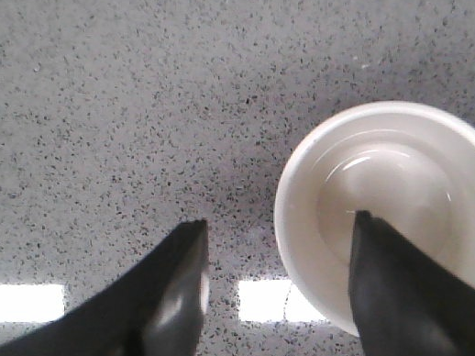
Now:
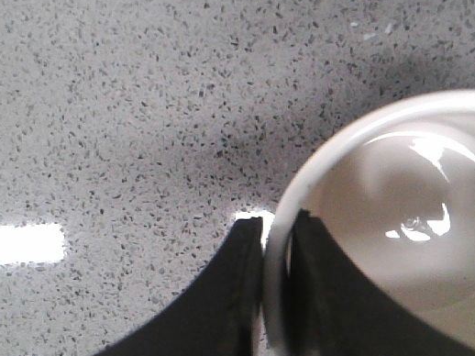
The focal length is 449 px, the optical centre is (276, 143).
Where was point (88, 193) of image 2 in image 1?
[160, 170]
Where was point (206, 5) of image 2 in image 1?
[255, 43]
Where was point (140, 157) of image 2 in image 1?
[201, 145]
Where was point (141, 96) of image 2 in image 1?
[205, 102]
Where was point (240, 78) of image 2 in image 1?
[276, 91]
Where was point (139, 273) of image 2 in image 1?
hidden
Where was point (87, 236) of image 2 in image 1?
[156, 202]
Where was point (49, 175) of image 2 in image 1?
[132, 158]
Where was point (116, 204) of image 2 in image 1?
[180, 179]
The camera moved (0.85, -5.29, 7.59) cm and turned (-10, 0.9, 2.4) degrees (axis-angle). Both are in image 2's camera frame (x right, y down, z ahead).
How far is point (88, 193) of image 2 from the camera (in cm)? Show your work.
Match in image 1: (160, 170)
Lens distortion: small
Corrected for the turn = (160, 170) rotated by (10, -0.9, -2.4) degrees = (152, 96)
Disparity in y = 96 - 193 = -97 px
Pixels from centre = 96 - 143 = -47 px
Depth = (focal length × move down - pixels from centre × move ahead) / disparity = (449 × (-5.29) - (-47) × 7.59) / (-97) = (-2375.21 - (-356.73)) / (-97) = -2018.48 / (-97) = 20.8 cm
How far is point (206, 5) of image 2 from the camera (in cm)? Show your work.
Match in image 1: (255, 43)
Lens distortion: small
Corrected for the turn = (255, 43) rotated by (10, -0.9, -2.4) degrees = (240, -42)
Disparity in y = -42 - 5 = -47 px
Pixels from centre = -42 - 143 = -185 px
Depth = (focal length × move down - pixels from centre × move ahead) / disparity = (449 × (-5.29) - (-185) × 7.59) / (-47) = (-2375.21 - (-1404.15)) / (-47) = -971.06 / (-47) = 20.7 cm
